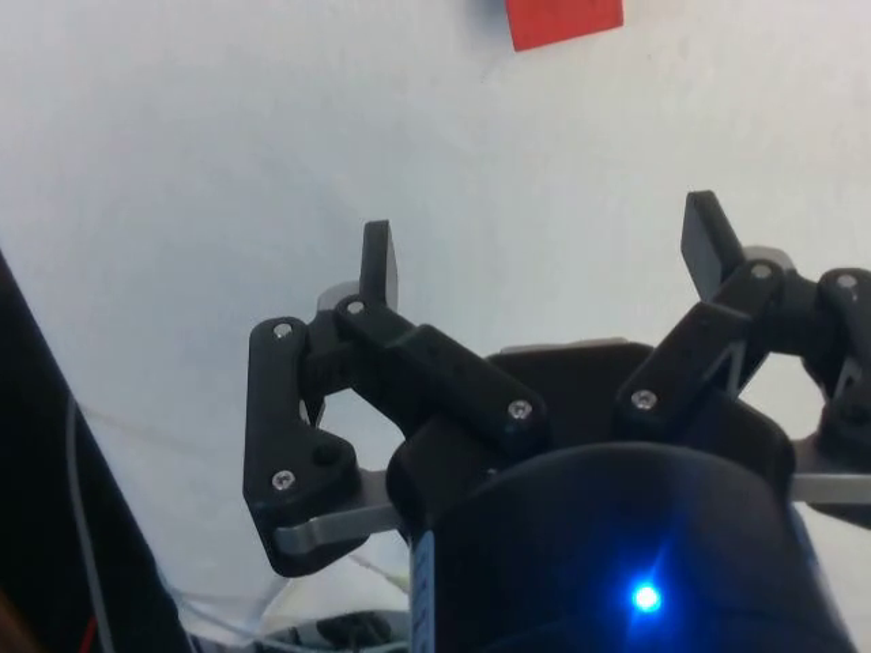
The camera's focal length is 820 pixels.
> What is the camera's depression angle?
49 degrees.
